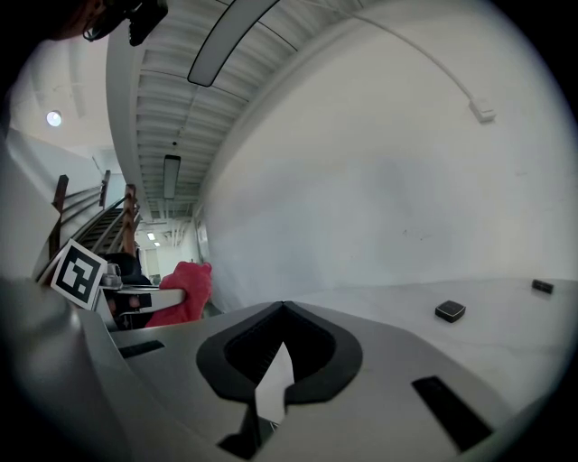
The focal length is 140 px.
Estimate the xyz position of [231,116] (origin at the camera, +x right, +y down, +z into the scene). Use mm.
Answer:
(-628, -1270, 1177)

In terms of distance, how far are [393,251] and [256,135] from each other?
1.195 m

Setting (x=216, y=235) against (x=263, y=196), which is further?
(x=216, y=235)

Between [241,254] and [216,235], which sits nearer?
[241,254]

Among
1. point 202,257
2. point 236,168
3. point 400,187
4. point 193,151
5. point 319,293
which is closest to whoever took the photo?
point 400,187

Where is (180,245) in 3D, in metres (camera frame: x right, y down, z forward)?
(-3.523, 0.457, 3.747)

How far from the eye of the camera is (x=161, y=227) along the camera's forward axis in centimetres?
276.9

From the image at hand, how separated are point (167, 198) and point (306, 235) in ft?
7.762

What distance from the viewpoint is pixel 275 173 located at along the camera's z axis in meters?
0.837

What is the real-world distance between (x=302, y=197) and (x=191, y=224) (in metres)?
3.207

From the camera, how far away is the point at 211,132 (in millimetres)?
1271

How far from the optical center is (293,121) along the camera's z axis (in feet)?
2.313

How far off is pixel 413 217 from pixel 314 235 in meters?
0.433

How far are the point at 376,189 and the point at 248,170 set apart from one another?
36.99 inches

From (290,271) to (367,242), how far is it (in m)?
0.471

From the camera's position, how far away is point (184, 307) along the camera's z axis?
0.176m

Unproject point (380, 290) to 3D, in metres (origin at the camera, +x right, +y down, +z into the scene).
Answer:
(0.355, 0.225, 0.446)

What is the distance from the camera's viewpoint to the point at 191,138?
1.236 meters

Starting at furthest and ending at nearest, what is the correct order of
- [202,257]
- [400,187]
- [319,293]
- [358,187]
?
[202,257]
[319,293]
[358,187]
[400,187]

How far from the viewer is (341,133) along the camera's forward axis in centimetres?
52.8

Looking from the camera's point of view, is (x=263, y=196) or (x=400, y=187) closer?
(x=400, y=187)

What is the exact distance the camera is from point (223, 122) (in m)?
1.207

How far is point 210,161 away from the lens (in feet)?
5.684
